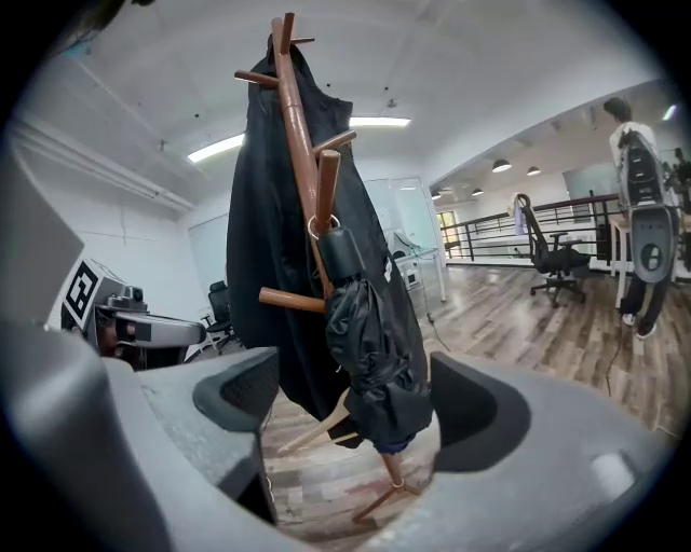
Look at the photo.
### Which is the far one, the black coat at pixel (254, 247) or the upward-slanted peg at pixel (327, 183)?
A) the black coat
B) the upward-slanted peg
A

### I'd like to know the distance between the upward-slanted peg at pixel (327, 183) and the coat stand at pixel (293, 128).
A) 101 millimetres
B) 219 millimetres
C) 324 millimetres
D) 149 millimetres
D

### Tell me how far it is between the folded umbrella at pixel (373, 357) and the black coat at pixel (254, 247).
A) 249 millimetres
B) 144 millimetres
A

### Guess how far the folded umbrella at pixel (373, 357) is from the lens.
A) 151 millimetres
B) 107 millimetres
A

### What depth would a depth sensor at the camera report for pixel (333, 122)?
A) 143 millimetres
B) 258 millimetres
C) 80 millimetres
B

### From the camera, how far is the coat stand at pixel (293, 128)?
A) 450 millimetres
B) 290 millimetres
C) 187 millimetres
C

